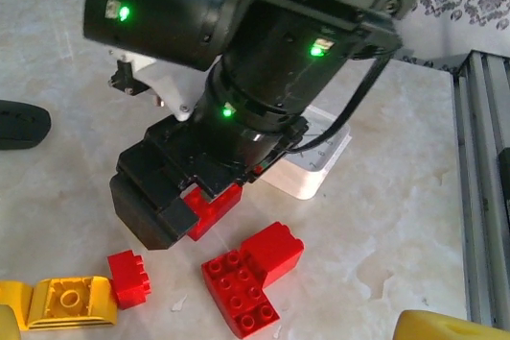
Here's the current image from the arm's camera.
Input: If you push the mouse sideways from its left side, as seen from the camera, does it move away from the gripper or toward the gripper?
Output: toward the gripper
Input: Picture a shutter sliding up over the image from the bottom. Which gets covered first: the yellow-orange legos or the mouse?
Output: the yellow-orange legos
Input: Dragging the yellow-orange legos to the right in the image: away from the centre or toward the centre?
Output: toward the centre
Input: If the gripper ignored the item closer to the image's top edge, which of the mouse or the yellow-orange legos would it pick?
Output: the yellow-orange legos
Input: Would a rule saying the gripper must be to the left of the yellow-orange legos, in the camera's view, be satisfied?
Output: no
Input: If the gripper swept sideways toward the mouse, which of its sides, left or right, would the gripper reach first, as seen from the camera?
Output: right
